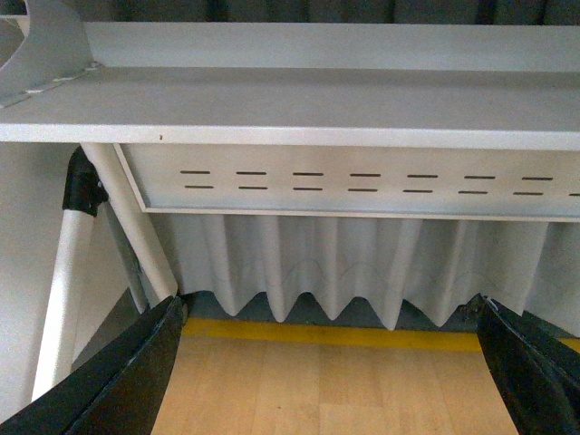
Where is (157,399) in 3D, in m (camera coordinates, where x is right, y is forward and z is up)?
(-0.032, 0.086, -0.042)

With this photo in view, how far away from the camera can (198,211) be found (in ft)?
1.964

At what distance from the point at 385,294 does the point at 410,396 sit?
0.639ft

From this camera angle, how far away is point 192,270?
77.9 centimetres

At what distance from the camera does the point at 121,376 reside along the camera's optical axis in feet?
0.232

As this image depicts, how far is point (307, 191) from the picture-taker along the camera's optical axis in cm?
60.6

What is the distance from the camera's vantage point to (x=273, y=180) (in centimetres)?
59.3

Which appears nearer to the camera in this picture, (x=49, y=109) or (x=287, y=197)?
(x=49, y=109)

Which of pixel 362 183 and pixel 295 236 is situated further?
pixel 295 236

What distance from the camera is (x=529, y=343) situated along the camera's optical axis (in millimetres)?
78

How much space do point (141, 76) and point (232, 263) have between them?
0.389 meters

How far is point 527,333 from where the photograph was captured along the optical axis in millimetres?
80

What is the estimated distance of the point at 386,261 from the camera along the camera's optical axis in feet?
2.347

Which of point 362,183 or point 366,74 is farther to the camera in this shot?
point 362,183

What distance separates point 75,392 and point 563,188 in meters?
0.710

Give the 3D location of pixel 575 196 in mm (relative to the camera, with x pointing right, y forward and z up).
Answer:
(468, 587, 44)

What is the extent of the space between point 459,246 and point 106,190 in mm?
612

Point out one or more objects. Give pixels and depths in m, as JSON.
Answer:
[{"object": "white frame leg", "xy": [137, 227], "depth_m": 0.574}]
